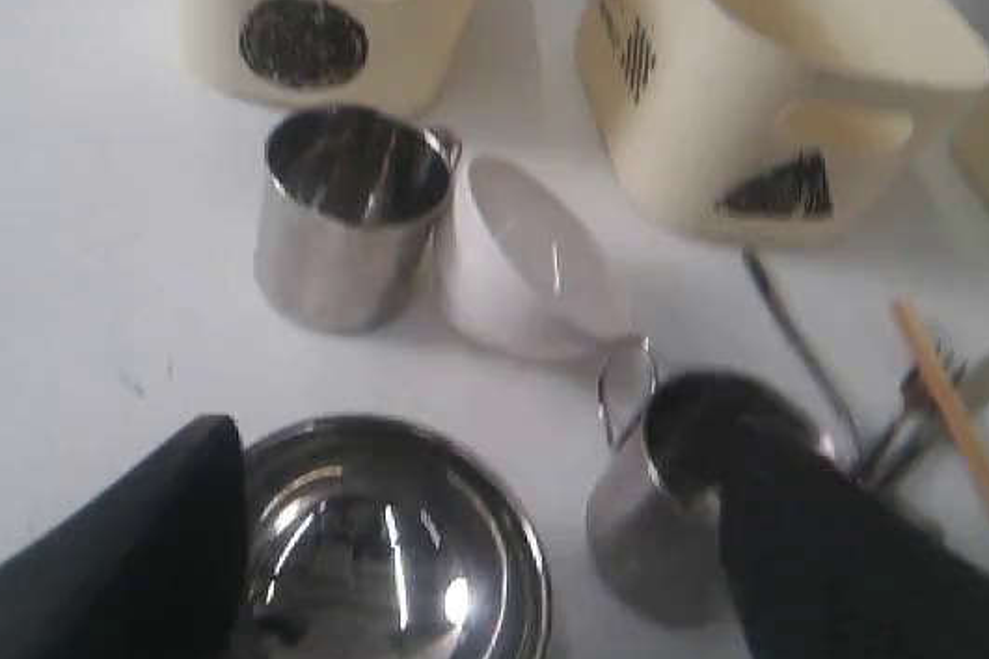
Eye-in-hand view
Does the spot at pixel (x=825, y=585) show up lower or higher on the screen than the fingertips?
lower

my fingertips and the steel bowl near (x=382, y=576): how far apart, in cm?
approx. 20.9 cm

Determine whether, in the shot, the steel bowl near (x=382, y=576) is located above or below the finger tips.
below

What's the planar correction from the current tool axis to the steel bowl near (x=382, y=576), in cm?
3.3 cm left, 14.3 cm down

